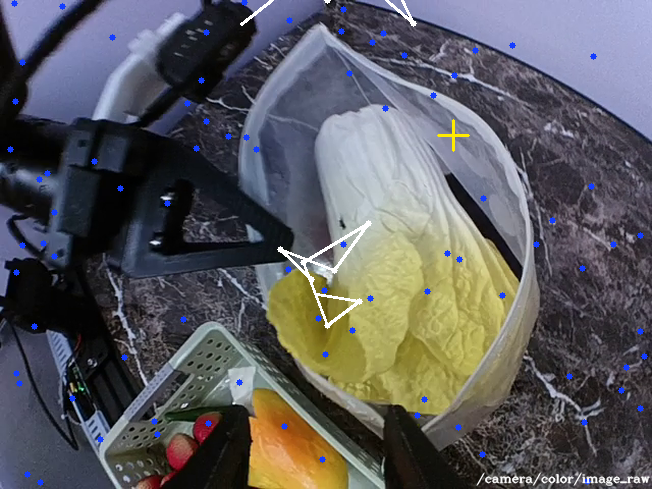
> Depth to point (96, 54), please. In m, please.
0.415 meters
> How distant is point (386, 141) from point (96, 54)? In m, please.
0.508 meters
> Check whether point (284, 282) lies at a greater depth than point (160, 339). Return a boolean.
false
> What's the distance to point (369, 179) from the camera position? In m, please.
0.186 meters
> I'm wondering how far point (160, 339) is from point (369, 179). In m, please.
0.341 meters
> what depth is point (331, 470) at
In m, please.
0.222 meters
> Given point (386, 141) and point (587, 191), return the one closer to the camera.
point (386, 141)
